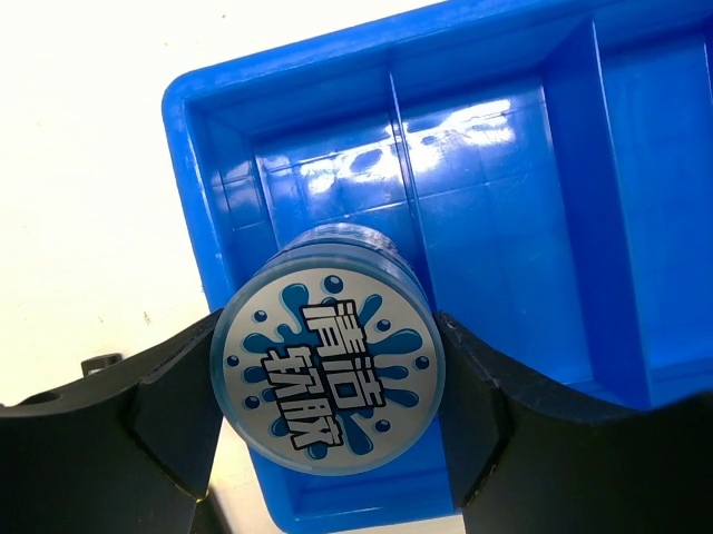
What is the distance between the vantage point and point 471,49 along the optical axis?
0.180 m

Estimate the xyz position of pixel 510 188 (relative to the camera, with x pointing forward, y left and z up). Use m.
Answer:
(0.239, -0.089, 0.045)

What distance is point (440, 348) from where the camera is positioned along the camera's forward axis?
111mm

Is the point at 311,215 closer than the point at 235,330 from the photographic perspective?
No

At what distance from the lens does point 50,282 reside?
276 mm

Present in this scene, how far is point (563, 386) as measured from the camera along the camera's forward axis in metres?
0.081

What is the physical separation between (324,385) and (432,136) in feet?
0.565

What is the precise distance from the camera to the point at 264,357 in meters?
0.111

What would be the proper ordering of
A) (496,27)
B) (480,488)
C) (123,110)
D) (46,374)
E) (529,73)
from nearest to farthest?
1. (480,488)
2. (496,27)
3. (529,73)
4. (123,110)
5. (46,374)

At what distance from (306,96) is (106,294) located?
181mm

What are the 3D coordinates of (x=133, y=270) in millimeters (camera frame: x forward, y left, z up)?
(270, 133, 0)

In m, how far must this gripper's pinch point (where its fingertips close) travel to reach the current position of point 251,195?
0.110

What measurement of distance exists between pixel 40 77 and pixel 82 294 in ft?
0.437

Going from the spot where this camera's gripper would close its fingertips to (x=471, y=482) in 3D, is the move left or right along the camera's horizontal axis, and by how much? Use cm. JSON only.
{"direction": "right", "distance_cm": 2.7}

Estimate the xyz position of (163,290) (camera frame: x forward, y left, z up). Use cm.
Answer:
(27.0, 11.4, -1.2)

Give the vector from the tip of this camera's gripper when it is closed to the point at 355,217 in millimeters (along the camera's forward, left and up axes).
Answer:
(101, -10, 47)

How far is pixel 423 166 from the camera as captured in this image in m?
0.243

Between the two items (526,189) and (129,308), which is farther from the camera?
(129,308)

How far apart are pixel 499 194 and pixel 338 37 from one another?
0.412 feet

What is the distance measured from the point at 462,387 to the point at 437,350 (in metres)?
0.027

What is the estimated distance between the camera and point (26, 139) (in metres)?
0.266

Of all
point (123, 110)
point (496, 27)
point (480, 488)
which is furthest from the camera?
point (123, 110)

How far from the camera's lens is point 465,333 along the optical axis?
11.7 centimetres

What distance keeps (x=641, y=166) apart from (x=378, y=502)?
0.711ft

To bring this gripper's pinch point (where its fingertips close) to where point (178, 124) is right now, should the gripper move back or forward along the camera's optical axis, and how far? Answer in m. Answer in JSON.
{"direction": "forward", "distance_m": 0.023}

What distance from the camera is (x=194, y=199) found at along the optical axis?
17.6 centimetres

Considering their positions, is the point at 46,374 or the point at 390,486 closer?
the point at 390,486
